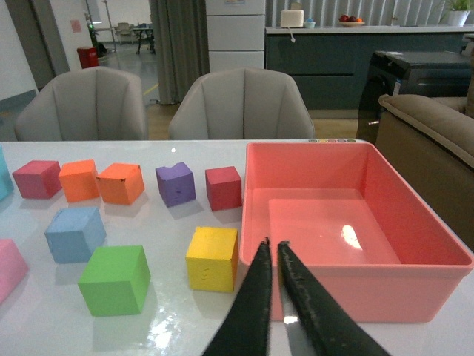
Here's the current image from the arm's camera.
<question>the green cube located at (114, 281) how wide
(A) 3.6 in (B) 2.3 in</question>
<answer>(A) 3.6 in</answer>
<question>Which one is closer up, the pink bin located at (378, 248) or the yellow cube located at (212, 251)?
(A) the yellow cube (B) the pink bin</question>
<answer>(A) the yellow cube</answer>
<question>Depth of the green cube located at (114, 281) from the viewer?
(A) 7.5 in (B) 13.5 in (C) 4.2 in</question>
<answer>(B) 13.5 in</answer>
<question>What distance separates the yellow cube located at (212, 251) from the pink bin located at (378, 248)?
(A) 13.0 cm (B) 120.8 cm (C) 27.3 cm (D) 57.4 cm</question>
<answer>(C) 27.3 cm</answer>
